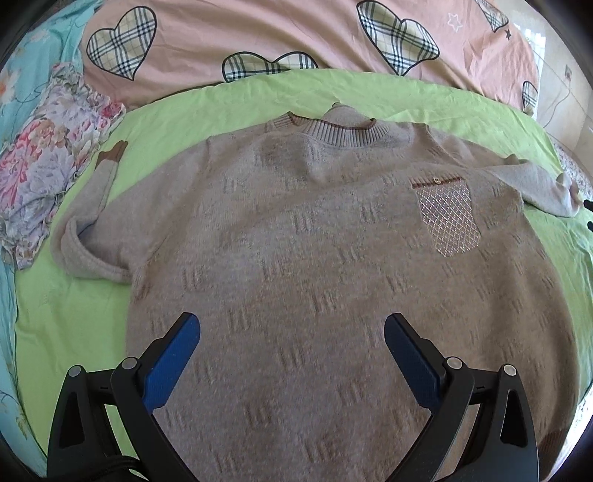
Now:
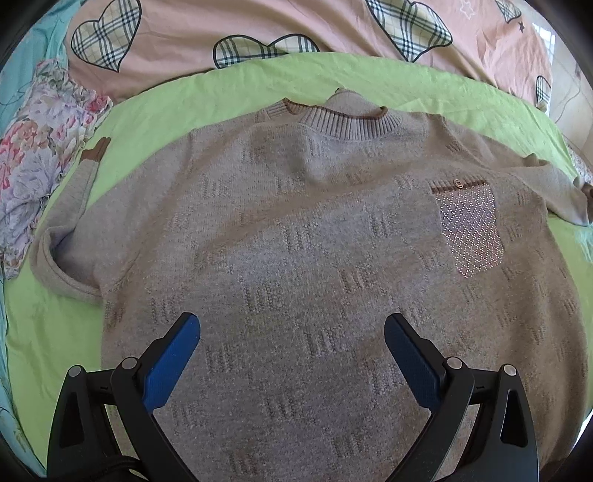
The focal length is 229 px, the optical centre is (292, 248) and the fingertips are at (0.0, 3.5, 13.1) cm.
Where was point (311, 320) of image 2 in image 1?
[315, 285]
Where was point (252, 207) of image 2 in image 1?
[265, 200]
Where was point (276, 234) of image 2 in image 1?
[286, 218]
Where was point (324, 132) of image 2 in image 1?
[323, 140]
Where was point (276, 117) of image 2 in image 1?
[282, 128]
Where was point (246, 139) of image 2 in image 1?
[257, 146]
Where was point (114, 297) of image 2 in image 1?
[143, 273]
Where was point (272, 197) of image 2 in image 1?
[281, 192]
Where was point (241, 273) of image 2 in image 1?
[259, 248]
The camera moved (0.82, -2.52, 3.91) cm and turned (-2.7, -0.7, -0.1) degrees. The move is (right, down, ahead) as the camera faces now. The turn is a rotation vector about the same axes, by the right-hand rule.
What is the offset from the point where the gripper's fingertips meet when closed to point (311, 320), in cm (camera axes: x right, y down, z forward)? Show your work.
In image 1: (315, 285)
Lens distortion: small
With the camera's turn undone = (315, 285) rotated by (2.7, 0.7, 0.1) degrees = (318, 274)
Disparity in y = 274 − 320 = -46 px
Pixels from centre = 274 − 248 = 26 px
Depth = (focal length × move down − pixels from centre × move ahead) ÷ disparity = (229 × (-2.52) − 26 × 3.91) ÷ (-46) = (-577.08 − 101.66) ÷ (-46) = -678.74 ÷ (-46) = 14.8 cm
Right of the camera ≈ 1.3 cm
Down from the camera ≈ 4.8 cm
From the fingertips = (right, down, depth) − fingertips = (1.3, 4.8, 14.8) − (0.0, 3.5, 13.1) = (1.3, 1.3, 1.7) cm
Would closing now pinch that exact spot? maybe
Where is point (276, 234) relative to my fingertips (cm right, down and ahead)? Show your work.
In image 1: (286, 218)
Lens distortion: small
With the camera's turn undone = (286, 218) rotated by (2.7, 0.7, 0.1) degrees = (289, 207)
Disparity in y = 207 − 234 = -27 px
Pixels from centre = 207 − 248 = -41 px
Depth = (focal length × move down − pixels from centre × move ahead) ÷ disparity = (229 × (-2.52) − (-41) × 3.91) ÷ (-27) = (-577.08 − (-160.31)) ÷ (-27) = -416.77 ÷ (-27) = 15.4 cm
Right of the camera = (x − centre x) × depth ÷ focal length = (276 − 292) × 15.4 ÷ 229 = -1.1 cm
Down from the camera = (y − centre y) × depth ÷ focal length = (234 − 248) × 15.4 ÷ 229 = -0.9 cm
From the fingertips = (right, down, depth) − fingertips = (-1.1, -0.9, 15.4) − (0.0, 3.5, 13.1) = (-1.1, -4.4, 2.3) cm
Would closing now pinch that exact spot? no
